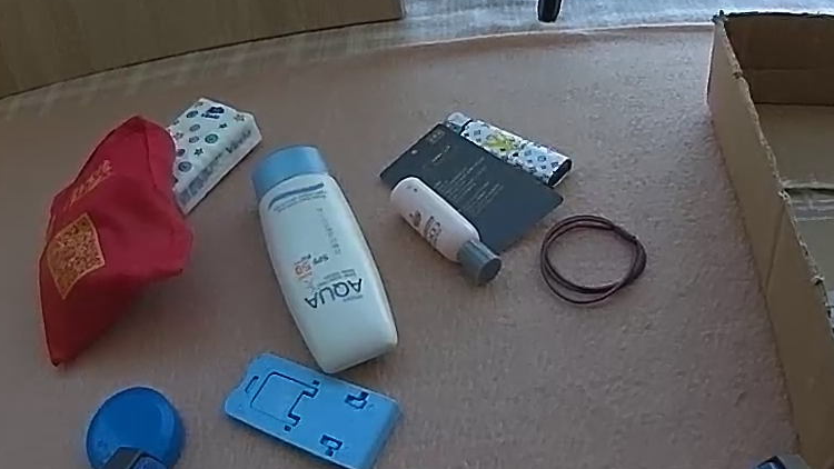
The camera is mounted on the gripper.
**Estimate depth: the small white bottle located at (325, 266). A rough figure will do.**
32 centimetres.

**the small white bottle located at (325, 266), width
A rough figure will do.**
5 centimetres.

